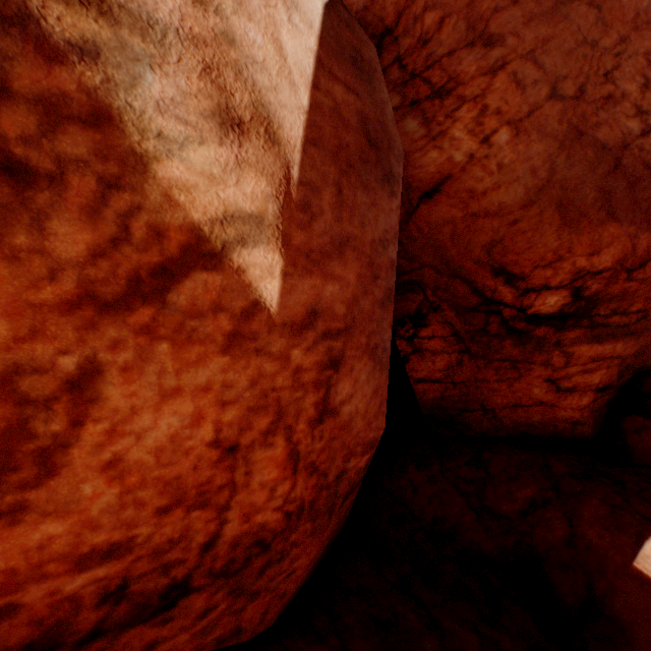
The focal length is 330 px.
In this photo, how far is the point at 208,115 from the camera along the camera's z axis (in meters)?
2.04

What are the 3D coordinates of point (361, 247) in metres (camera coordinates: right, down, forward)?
(0.37, -0.80, 3.33)

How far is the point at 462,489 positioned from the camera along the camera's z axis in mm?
6277

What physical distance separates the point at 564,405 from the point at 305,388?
6.40 metres

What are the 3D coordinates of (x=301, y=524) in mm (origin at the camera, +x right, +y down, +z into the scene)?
(-246, 2046, 3350)

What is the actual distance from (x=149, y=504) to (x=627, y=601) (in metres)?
5.92

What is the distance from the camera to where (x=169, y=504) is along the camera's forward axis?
2457 millimetres

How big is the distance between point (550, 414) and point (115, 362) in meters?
7.94

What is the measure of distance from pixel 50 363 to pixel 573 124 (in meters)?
7.40

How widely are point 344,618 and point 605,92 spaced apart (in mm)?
8674

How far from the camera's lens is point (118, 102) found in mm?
1665

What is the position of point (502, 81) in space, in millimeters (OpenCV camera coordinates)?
(2731, -3748, 5008)

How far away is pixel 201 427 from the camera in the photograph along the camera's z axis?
2426 millimetres

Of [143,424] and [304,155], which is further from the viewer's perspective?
[304,155]

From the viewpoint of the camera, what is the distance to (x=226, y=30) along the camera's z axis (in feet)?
6.95

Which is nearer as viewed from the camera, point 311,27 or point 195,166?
point 195,166

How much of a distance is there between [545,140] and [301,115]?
15.2 feet

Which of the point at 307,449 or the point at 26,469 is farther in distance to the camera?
the point at 307,449

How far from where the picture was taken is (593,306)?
5.74 m

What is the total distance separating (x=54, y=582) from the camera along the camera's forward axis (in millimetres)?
2158

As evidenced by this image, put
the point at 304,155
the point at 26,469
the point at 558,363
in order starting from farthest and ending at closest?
the point at 558,363
the point at 304,155
the point at 26,469

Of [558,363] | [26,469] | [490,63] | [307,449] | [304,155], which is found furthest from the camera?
[558,363]

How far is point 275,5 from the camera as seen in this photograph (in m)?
2.42
